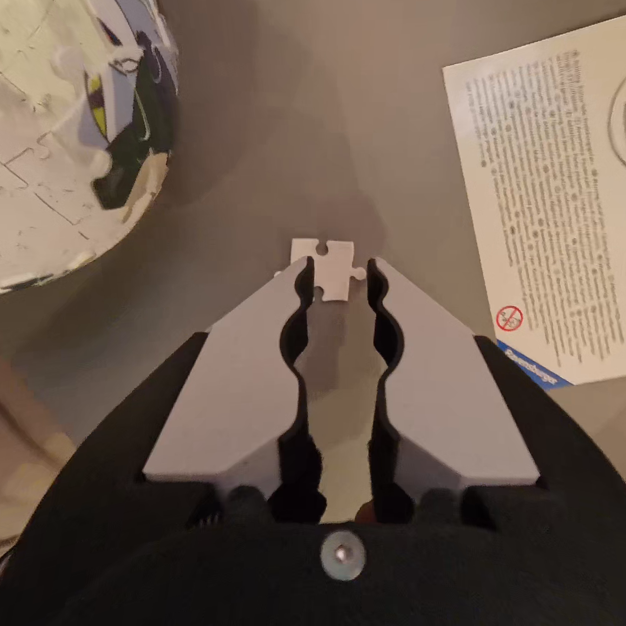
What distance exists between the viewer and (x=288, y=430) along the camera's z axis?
0.072 metres

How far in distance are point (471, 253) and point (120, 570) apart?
0.157m

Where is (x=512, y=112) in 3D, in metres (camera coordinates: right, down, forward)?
(0.085, -0.086, 0.149)

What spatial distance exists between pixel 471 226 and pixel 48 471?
0.281 m

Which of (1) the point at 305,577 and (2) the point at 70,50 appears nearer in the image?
(1) the point at 305,577

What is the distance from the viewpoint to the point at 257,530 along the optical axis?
5.4cm

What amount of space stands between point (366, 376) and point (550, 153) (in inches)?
5.00

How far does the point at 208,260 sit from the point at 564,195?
15.9 centimetres

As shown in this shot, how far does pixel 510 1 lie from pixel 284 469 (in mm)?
191

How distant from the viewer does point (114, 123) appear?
0.268 feet

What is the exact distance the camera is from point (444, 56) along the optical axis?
0.482ft

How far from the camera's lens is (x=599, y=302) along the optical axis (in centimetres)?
15.9

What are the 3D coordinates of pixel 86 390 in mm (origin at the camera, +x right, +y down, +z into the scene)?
(-105, 36, 186)

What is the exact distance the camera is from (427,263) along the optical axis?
164 mm

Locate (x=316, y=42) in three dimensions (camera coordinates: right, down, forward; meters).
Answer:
(0.002, -0.112, 0.150)

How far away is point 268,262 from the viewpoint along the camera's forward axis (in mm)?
169

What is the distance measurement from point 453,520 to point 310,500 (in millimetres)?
147

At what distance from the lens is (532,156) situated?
0.497ft

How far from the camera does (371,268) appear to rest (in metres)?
0.125
